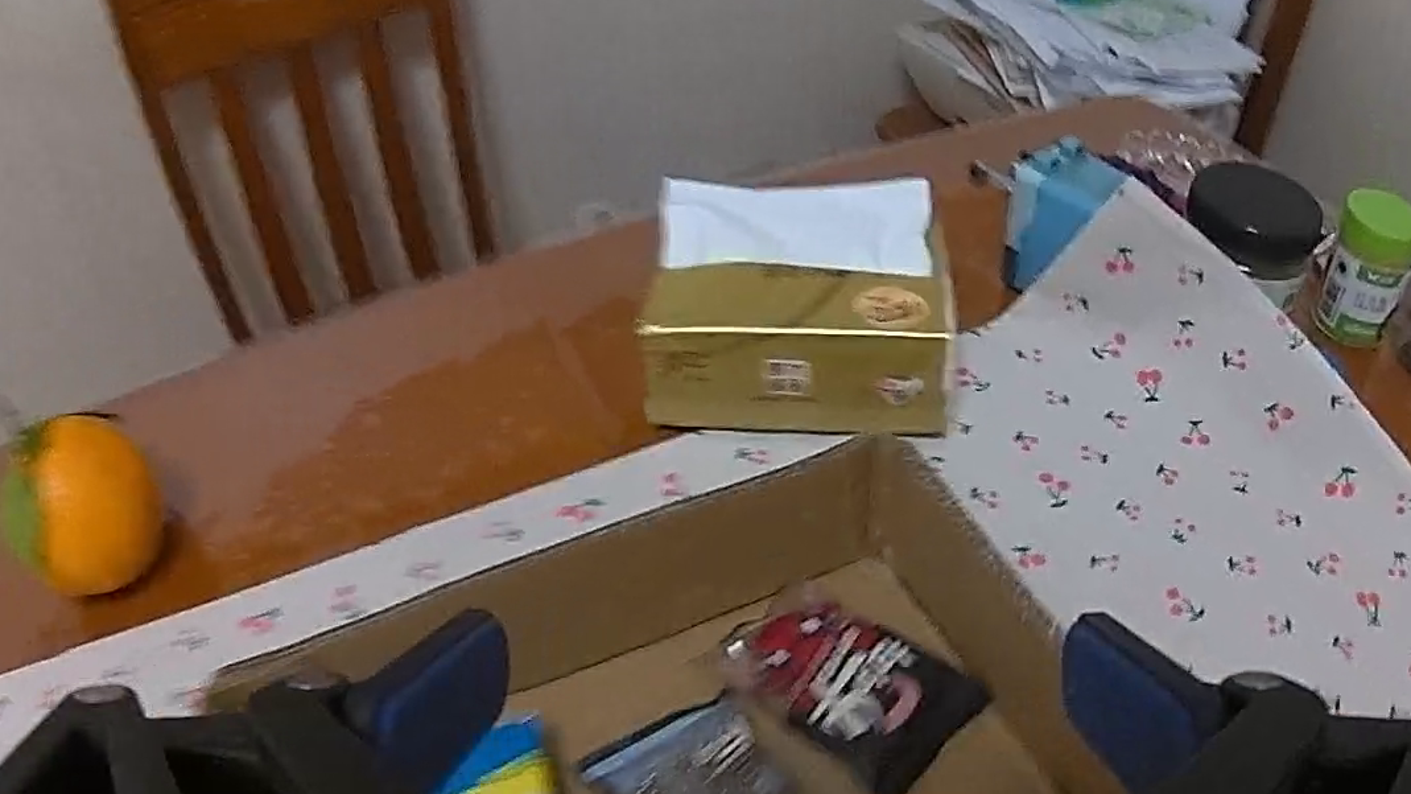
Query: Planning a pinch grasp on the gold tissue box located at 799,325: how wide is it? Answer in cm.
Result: That'd be about 13.1 centimeters.
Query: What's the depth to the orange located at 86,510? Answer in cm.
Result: About 33.7 centimeters from the camera.
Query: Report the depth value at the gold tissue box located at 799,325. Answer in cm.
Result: Around 40.1 centimeters.
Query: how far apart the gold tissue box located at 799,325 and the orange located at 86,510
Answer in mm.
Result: That's roughly 318 millimeters.
